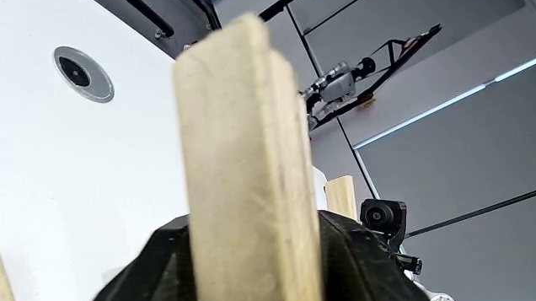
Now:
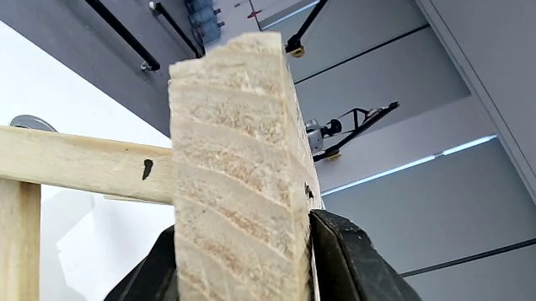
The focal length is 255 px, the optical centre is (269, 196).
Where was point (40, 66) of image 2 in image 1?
out of view
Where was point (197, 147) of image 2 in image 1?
moved
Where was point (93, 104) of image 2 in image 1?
[127, 42]
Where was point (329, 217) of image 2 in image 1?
on the gripper
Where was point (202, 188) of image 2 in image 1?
moved
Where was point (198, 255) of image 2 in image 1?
moved
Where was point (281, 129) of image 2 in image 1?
moved
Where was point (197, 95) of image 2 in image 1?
moved
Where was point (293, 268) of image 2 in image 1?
moved
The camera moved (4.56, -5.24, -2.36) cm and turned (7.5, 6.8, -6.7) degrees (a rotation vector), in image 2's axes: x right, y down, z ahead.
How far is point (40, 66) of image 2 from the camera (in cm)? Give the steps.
Same point in image 1: out of view, so can't triangulate
Estimated depth ≈ 30.6 cm
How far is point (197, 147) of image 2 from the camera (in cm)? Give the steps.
Same point in image 1: it moved, so can't triangulate
Estimated depth ≈ 6.8 cm
